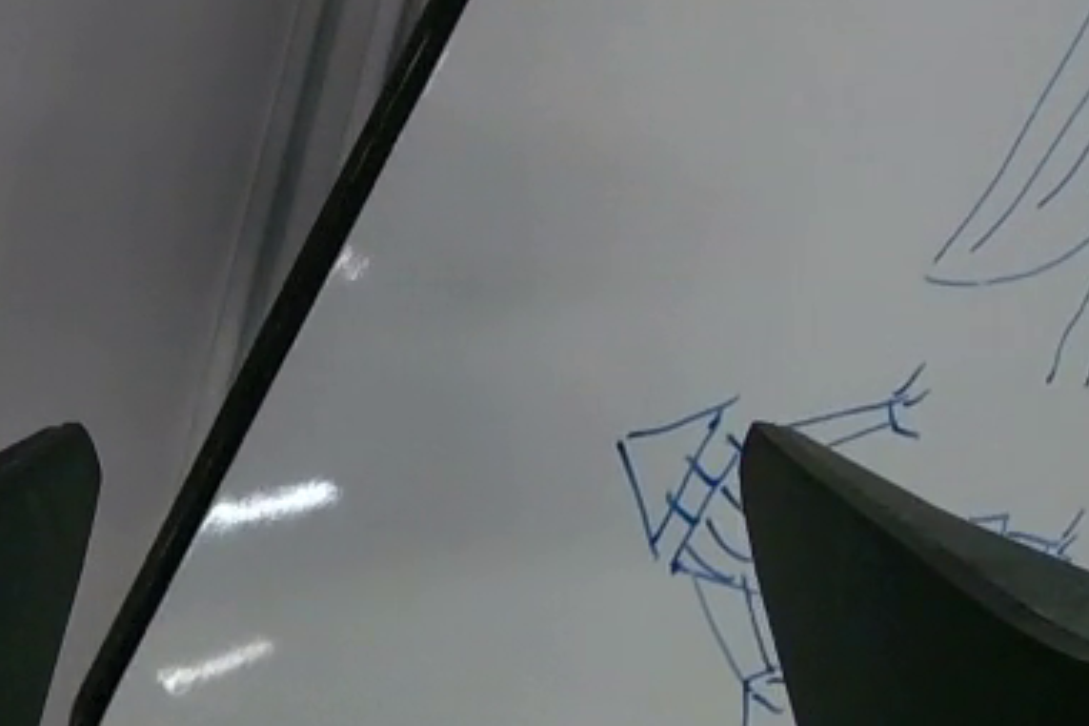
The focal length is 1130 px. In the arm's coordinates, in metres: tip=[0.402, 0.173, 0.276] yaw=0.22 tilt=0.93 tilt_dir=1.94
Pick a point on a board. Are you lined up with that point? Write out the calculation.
Board: at (861, 90)
Spot straight below the gripper: (503, 412)
Gap right in the image ≈ 0.080 m
Gap up in the image ≈ 0.072 m
Image right, in the arm's axes = (cos(yaw), sin(yaw)) = (cos(0.22), sin(0.22)) = (0.976, 0.218)
Image up, in the arm's axes = (-sin(yaw), cos(yaw)) = (-0.218, 0.976)
Move = gap right · image right + gap up · image up = 0.080 · (0.976, 0.218) + 0.072 · (-0.218, 0.976) = (0.062, 0.088) m
Target = tip + move = (0.402, 0.173) + (0.062, 0.088) = (0.464, 0.261) m
Distance to move = √(0.062² + 0.088²) = 0.108 m
Lined up (within 0.02 m)? 0.108 ≥ 0.02, so no
